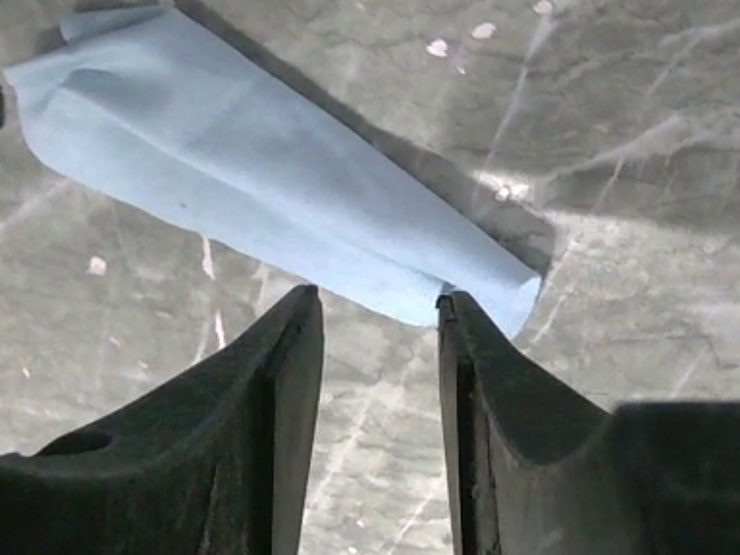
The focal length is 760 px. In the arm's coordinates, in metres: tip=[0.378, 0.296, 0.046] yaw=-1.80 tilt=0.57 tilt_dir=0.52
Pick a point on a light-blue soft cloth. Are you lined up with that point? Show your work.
Light-blue soft cloth: pixel (149, 110)
Going straight down, the gripper lands at: (448, 230)
Gap right in the picture ≈ -0.074 m
Gap up in the picture ≈ 0.021 m
Picture right, in the arm's axes = (cos(yaw), sin(yaw)) = (cos(-1.80), sin(-1.80)) = (-0.227, -0.974)
Picture up, in the arm's axes = (-sin(yaw), cos(yaw)) = (0.974, -0.227)
Move = gap right · picture right + gap up · picture up = -0.074 · (-0.227, -0.974) + 0.021 · (0.974, -0.227) = (0.037, 0.067) m
Target = tip + move = (0.378, 0.296) + (0.037, 0.067) = (0.415, 0.363) m
Length of the move = √(0.037² + 0.067²) = 0.077 m
Lined up (within 0.02 m)? 0.077 ≥ 0.02, so no
